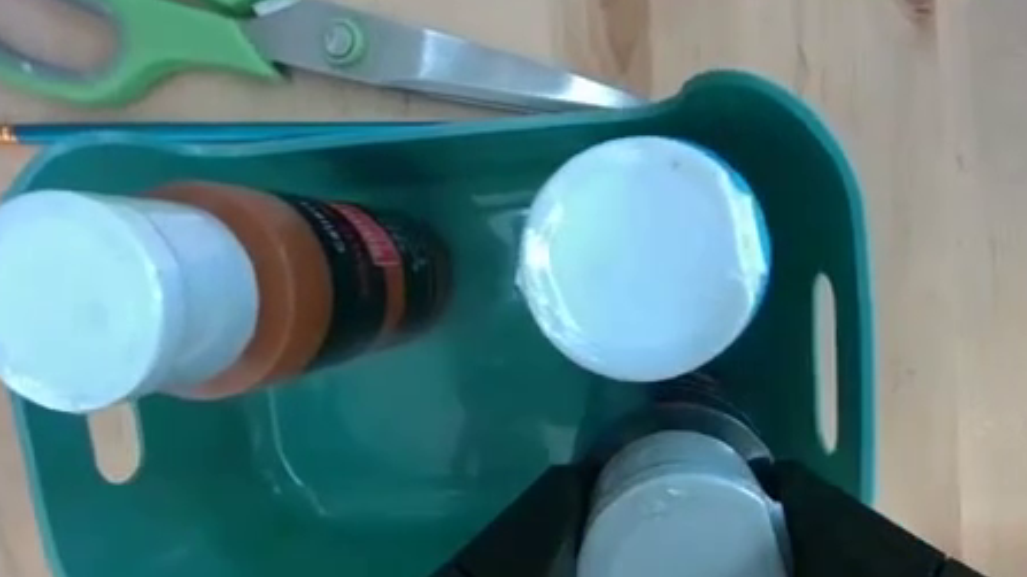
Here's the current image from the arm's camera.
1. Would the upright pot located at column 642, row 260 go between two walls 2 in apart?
yes
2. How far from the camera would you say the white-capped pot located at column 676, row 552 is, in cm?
8.7 cm
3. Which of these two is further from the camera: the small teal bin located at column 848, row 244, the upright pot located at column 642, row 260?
the small teal bin
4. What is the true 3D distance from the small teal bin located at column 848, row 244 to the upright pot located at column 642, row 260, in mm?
56 mm
